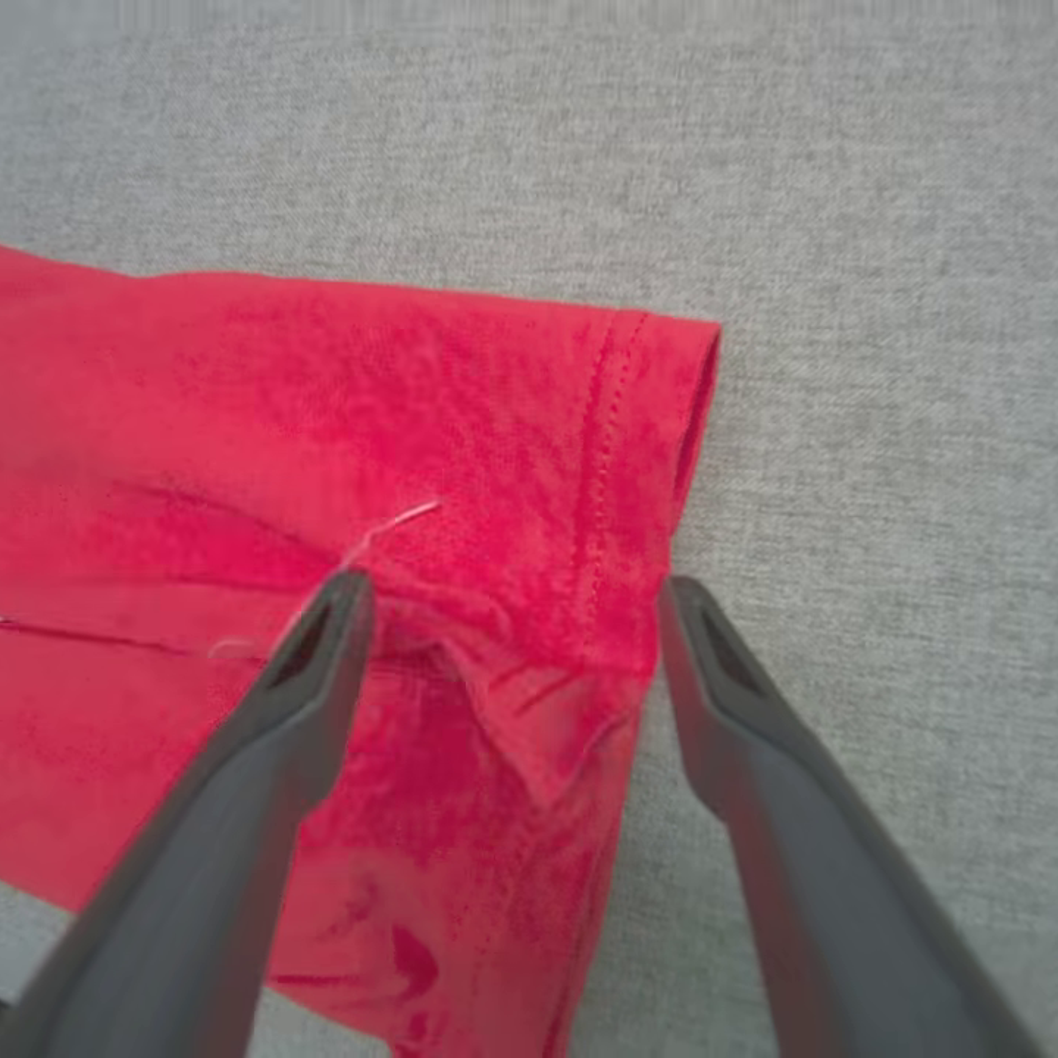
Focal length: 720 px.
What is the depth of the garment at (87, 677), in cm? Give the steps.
True span ≈ 14.0 cm
Edge pixels: (62, 905), (133, 277)
Span in the image = √((133 - 62)² + (905 - 277)²) = 632 px
Distance = focal length × true span / span in the image = 720 × 14.0 / 632 = 15.9 cm
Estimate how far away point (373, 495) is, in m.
0.14
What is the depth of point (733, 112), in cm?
14.7
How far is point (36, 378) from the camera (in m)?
0.16
